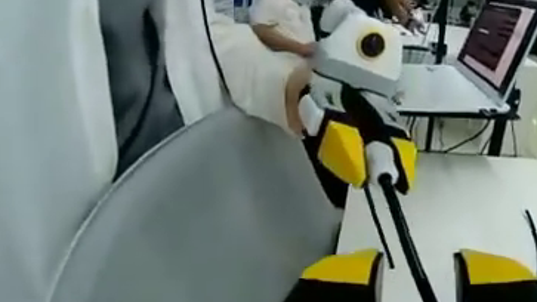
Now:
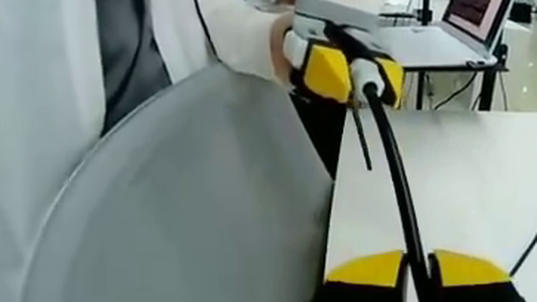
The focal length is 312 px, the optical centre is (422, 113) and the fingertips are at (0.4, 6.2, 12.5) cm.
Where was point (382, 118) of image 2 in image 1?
[395, 204]
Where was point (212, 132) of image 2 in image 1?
[223, 172]
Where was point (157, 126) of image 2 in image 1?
[170, 169]
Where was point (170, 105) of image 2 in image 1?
[183, 148]
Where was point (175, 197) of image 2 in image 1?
[185, 236]
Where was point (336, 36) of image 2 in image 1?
[352, 102]
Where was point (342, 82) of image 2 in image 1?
[357, 167]
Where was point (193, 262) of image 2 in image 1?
[200, 296]
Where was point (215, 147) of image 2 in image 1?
[225, 186]
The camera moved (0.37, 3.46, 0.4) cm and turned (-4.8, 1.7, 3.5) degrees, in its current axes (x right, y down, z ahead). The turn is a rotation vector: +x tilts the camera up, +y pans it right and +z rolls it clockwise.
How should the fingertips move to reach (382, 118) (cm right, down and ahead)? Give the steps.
Same point in image 1: (395, 204)
Lens distortion: small
With the camera's turn undone = (395, 204) rotated by (4.8, -1.7, -3.5) degrees = (391, 178)
Shift in y = 178 - 118 = 60 px
Pixels from centre = 178 - 113 = 65 px
Depth = (focal length * move down - pixels from centre * move ahead) / shift = (312 * 3.46 - 65 * 0.4) / 60 = (1079.52 - 26) / 60 = 1053.52 / 60 = 17.6 cm
Right of the camera = (x - centre x) * depth / focal length = (382 - 422) * 17.6 / 312 = -2.3 cm
Down from the camera = (y - centre y) * depth / focal length = (118 - 113) * 17.6 / 312 = 0.3 cm
Offset = (right, down, depth) - fingertips = (-2.3, 0.3, 17.6) - (0.4, 6.2, 12.5) = (-2.7, -5.9, 5.1) cm
Would closing now pinch that exact spot? no
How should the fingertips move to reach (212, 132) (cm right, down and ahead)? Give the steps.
Same point in image 1: (223, 172)
Lens distortion: too large to triangulate
Depth by eye: about 26.8 cm
Right of the camera: about -21.6 cm
Down from the camera: about 2.0 cm
Offset = (right, down, depth) - fingertips = (-21.6, 2.0, 26.8) - (0.4, 6.2, 12.5) = (-22.0, -4.2, 14.3) cm
Would closing now pinch that exact spot? no
